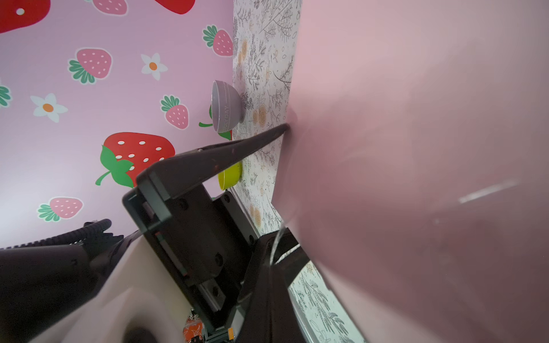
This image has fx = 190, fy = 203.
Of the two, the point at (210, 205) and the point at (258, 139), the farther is the point at (210, 205).
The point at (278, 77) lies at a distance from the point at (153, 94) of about 17.0 inches.
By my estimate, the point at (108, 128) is 20.8 inches from the camera.
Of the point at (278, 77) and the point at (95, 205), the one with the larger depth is the point at (95, 205).
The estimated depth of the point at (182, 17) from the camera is 20.5 inches.
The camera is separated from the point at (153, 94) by 21.5 inches.
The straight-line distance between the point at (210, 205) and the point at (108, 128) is 22.3 inches.
